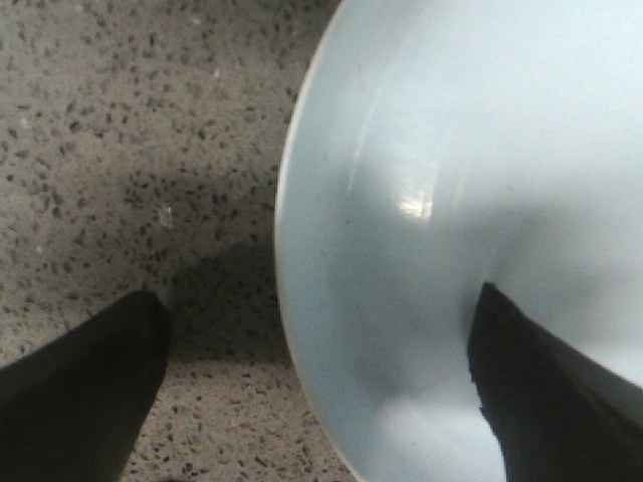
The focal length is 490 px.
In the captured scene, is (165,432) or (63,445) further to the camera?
(165,432)

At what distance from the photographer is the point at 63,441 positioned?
7.6cm

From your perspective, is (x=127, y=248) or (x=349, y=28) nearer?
(x=349, y=28)

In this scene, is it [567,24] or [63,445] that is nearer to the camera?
[63,445]

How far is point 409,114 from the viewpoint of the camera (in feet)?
0.36

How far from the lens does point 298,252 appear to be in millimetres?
107

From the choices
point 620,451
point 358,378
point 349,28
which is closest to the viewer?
point 620,451

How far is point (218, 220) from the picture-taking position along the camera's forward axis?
0.12 meters

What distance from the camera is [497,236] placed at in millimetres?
118

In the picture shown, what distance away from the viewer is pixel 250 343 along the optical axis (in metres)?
0.13

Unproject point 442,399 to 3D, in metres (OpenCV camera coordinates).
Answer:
(0.031, 0.046, 0.127)

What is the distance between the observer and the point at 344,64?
0.319 feet

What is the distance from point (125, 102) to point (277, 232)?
1.89 inches

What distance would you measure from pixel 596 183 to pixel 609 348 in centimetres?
4.2

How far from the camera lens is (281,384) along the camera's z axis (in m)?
0.13

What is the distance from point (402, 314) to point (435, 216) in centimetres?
2.6

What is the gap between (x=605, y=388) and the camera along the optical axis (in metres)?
0.07

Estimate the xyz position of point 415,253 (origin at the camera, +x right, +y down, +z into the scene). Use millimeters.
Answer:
(23, 8, 120)

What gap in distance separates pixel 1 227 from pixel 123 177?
0.110 feet

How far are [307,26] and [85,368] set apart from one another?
81mm

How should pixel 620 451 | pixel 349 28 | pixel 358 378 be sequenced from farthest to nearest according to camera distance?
pixel 358 378, pixel 349 28, pixel 620 451

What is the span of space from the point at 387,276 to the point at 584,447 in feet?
0.18

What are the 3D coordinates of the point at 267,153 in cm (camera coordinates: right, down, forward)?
(-1.3, -1.5, 11.6)
